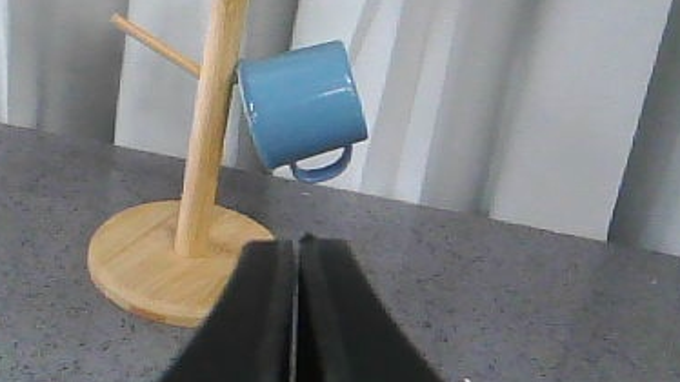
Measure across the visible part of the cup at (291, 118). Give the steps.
Real size: about 6.9 cm
Edge pixels: (250, 128), (361, 103)
Apparent size = sqrt((361 - 250)^2 + (128 - 103)^2) = 114 px
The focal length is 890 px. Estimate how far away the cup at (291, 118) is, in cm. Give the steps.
Depth = focal length * real size / apparent size = 890 * 6.9 / 114 = 53.9 cm
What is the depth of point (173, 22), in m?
0.703
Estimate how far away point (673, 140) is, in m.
0.712
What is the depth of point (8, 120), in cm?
74.7
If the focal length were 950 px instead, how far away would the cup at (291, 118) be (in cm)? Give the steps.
Depth = focal length * real size / apparent size = 950 * 6.9 / 114 = 57.5 cm
